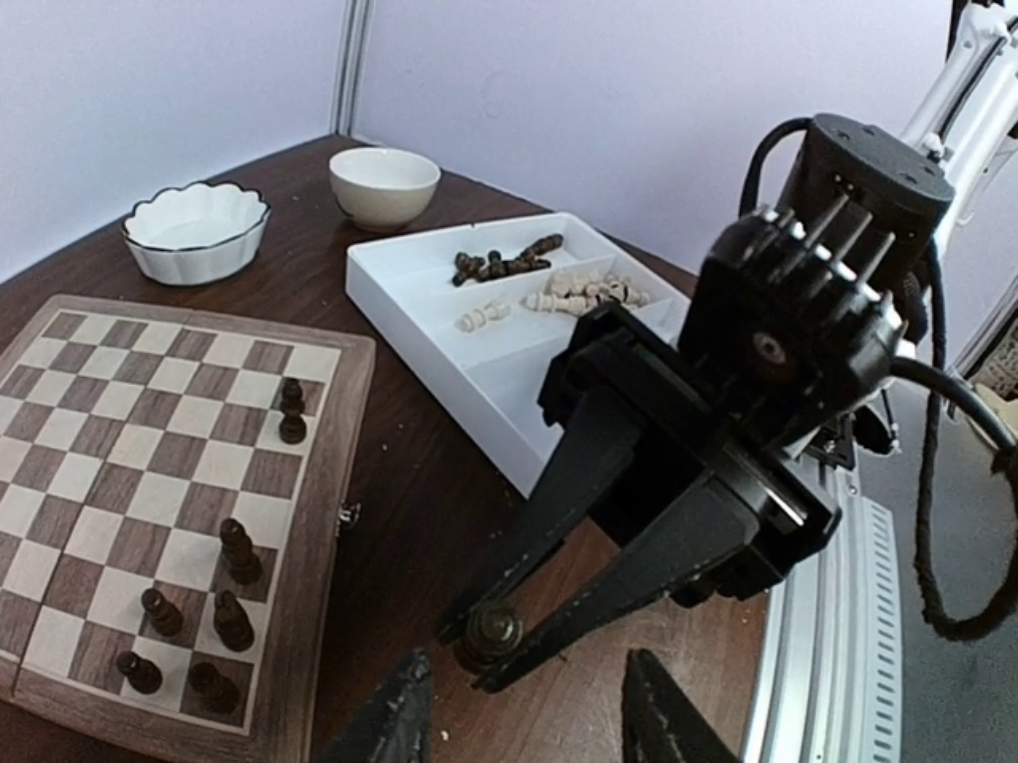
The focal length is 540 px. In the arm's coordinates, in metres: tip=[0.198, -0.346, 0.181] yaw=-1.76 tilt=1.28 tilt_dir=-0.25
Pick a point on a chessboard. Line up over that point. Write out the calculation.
Chessboard: pixel (143, 417)
Spot straight below the gripper: below the picture
Offset right in the picture ≈ -0.207 m
Offset up in the picture ≈ 0.156 m
Picture right, in the arm's axes = (cos(yaw), sin(yaw)) = (cos(-1.76), sin(-1.76)) = (-0.188, -0.982)
Picture up, in the arm's axes = (-sin(yaw), cos(yaw)) = (0.982, -0.188)
Move = offset right × picture right + offset up × picture up = -0.207 × (-0.188, -0.982) + 0.156 × (0.982, -0.188) = (0.192, 0.174) m
New position = tip + move = (0.198, -0.346) + (0.192, 0.174) = (0.390, -0.172) m
Length of the move = √(0.192² + 0.174²) = 0.259 m
Lined up before the move (within 0.02 m)? 0.259 ≥ 0.02, so no
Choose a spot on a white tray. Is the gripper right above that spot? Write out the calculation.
White tray: pixel (390, 294)
Spot straight below the gripper: below the picture
Offset right in the picture ≈ -0.080 m
Offset up in the picture ≈ 0.300 m
Picture right, in the arm's axes = (cos(yaw), sin(yaw)) = (cos(-1.76), sin(-1.76)) = (-0.188, -0.982)
Picture up, in the arm's axes = (-sin(yaw), cos(yaw)) = (0.982, -0.188)
Move = offset right × picture right + offset up × picture up = -0.080 × (-0.188, -0.982) + 0.300 × (0.982, -0.188) = (0.310, 0.022) m
New position = tip + move = (0.198, -0.346) + (0.310, 0.022) = (0.508, -0.324) m
Length of the move = √(0.310² + 0.022²) = 0.311 m
Lined up (within 0.02 m)? 0.311 ≥ 0.02, so no
